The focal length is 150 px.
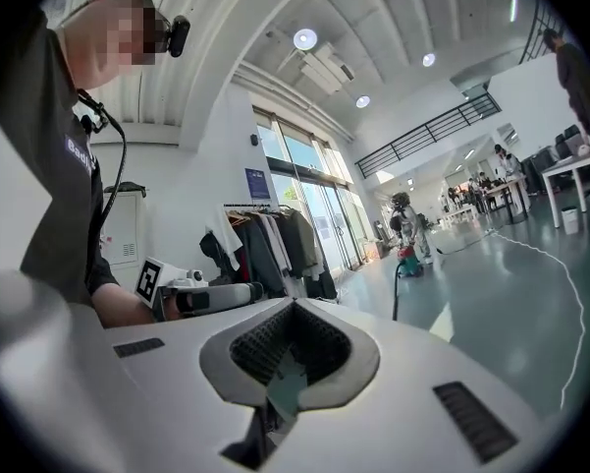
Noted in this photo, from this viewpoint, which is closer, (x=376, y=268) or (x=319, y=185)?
(x=376, y=268)

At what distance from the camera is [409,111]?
3641mm

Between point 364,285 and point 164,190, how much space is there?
3125 millimetres

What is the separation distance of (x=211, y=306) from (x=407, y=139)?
22.300 feet

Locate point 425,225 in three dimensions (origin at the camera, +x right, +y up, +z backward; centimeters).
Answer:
(719.0, 51.6, -662.7)

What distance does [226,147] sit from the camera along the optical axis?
5.682 feet

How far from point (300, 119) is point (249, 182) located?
3.500 meters

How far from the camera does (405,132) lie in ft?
13.161

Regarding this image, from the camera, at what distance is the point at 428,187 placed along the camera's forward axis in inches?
256.44

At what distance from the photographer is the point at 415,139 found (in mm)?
3879

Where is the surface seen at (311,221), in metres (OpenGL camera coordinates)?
(0.340, 0.300, -3.009)

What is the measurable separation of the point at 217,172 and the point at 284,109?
3244 mm

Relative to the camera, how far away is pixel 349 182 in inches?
187.97

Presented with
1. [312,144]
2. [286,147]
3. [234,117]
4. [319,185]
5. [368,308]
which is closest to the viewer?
[368,308]

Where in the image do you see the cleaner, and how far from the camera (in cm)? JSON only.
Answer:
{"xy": [409, 264], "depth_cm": 196.8}

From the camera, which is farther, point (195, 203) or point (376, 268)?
point (376, 268)

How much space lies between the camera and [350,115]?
5.079 m

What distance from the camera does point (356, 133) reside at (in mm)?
5275
